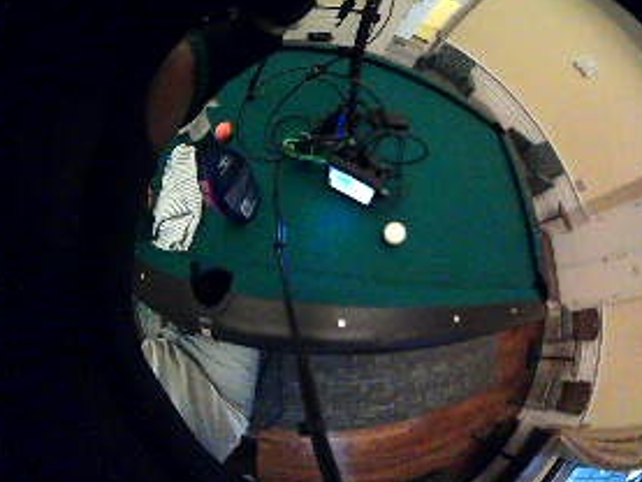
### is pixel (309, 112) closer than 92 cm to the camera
Yes.

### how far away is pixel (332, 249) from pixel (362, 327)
181 mm.

